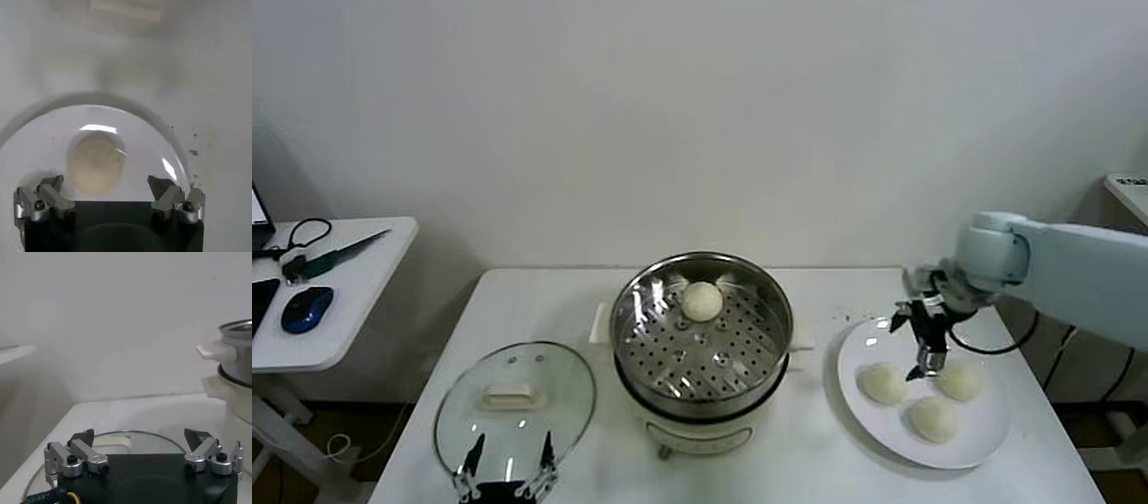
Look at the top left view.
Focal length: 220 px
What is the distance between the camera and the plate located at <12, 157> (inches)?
11.7 in
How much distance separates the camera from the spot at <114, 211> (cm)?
15.4 cm
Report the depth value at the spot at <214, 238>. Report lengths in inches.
15.6 in
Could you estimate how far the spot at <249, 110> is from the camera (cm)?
42.0 cm
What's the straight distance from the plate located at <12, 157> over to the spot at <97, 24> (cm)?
24.1 cm
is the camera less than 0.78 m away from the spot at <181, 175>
Yep
